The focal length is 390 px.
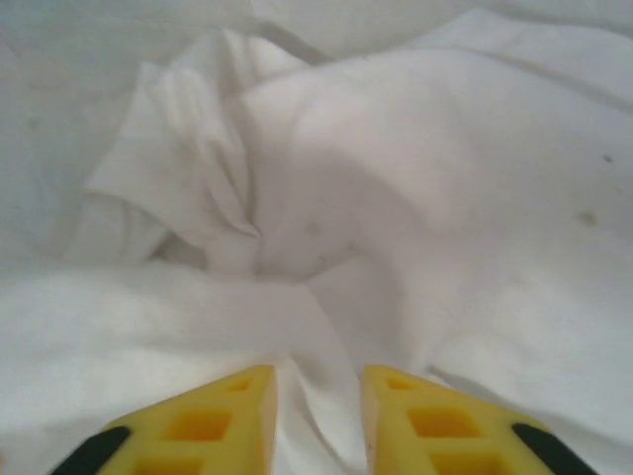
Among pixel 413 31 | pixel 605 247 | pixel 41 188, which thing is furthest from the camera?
pixel 41 188

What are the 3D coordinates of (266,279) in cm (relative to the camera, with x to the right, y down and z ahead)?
(-2.6, 2.3, 22.0)

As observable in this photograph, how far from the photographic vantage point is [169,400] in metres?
0.073

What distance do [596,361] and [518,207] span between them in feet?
0.256

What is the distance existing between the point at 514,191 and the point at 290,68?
13.9 centimetres

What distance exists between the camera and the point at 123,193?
25.3 centimetres

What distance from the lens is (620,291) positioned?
6.87 inches

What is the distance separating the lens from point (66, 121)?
27.0cm

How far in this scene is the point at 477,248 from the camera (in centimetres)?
19.2

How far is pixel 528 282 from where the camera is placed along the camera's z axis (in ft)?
0.607

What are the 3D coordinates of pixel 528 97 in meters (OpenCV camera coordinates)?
(0.107, -0.070, 0.190)

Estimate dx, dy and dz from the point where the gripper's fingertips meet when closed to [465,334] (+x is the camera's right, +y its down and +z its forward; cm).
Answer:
(7.4, 1.2, 9.8)

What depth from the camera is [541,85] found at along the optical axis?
0.189 meters

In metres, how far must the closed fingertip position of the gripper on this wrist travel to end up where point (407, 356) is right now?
0.117

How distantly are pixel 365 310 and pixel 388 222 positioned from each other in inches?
1.89

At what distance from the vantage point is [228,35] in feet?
0.750

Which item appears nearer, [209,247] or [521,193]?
[521,193]

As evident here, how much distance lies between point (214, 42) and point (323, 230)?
123 mm

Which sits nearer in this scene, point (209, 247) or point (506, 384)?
point (506, 384)

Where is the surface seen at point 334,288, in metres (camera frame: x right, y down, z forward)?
(0.012, 0.027, 0.211)

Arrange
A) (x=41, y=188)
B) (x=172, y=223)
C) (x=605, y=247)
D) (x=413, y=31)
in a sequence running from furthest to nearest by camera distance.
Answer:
(x=41, y=188) → (x=172, y=223) → (x=413, y=31) → (x=605, y=247)

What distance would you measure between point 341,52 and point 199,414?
0.205 meters

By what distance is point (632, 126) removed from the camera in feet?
0.581

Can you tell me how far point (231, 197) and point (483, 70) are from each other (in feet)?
0.499

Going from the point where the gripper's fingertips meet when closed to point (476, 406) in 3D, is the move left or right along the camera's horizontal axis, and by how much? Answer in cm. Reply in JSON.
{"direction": "right", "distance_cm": 2.8}

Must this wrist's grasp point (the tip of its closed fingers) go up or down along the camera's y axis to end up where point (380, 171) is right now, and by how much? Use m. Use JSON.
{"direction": "up", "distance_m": 0.071}

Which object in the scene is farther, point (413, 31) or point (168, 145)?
point (168, 145)
